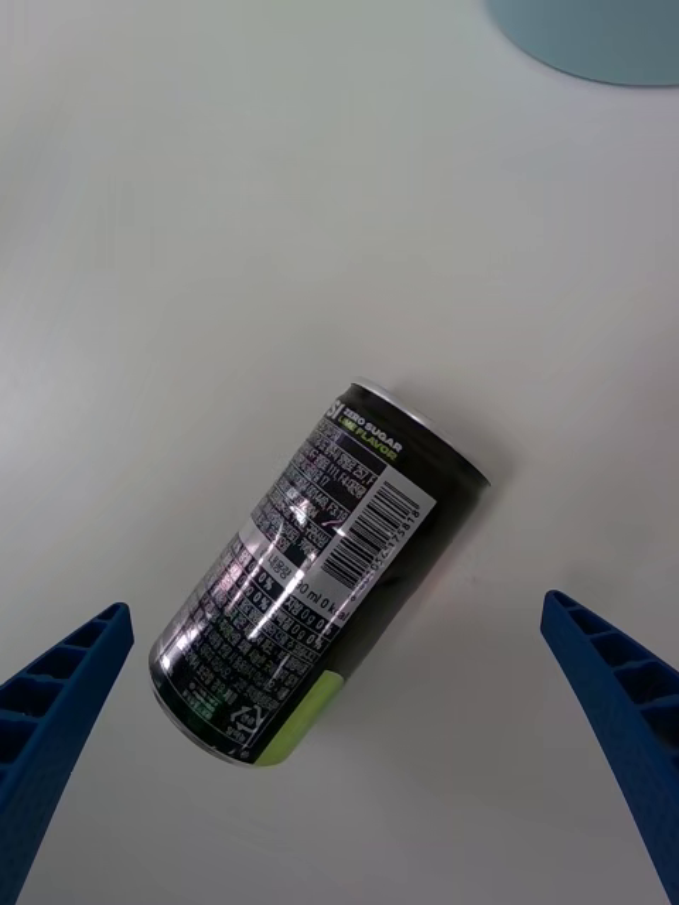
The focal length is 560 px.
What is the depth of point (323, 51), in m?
0.239
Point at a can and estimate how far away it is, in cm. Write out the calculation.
Position in the image: (318, 574)
Opposite edges: (193, 740), (428, 424)
Size in pixels = √((428 − 193)² + (740 − 424)²) = 394 px
Real size ≈ 10.2 cm
Depth = focal length × real size / size in pixels = 560 × 10.2 / 394 = 14.5 cm
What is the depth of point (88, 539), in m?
0.225
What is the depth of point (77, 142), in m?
0.270
